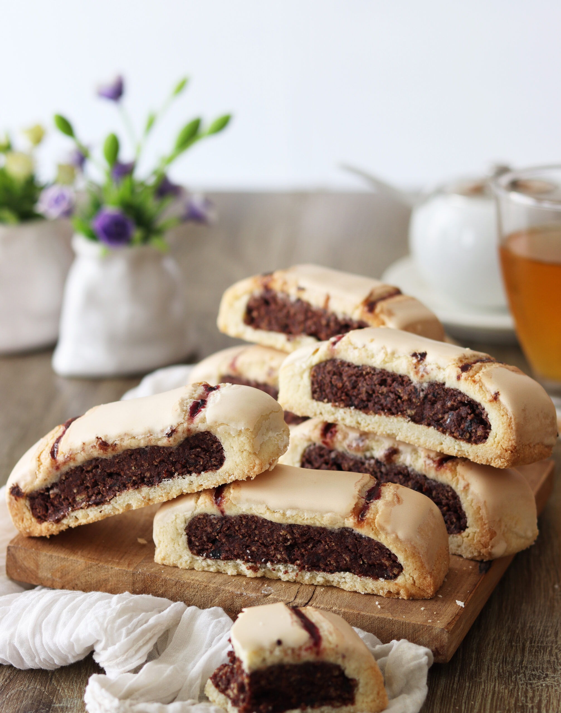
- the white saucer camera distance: 62.1 centimeters
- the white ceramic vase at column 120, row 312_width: 6.5 centimeters
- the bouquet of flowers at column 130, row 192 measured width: 8.2 centimeters
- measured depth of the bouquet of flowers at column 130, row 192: 58.5 centimeters
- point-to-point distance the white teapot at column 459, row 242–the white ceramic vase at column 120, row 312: 16.5 centimeters
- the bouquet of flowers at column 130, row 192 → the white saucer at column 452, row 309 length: 16.6 centimeters
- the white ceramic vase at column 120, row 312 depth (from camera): 59.8 centimeters
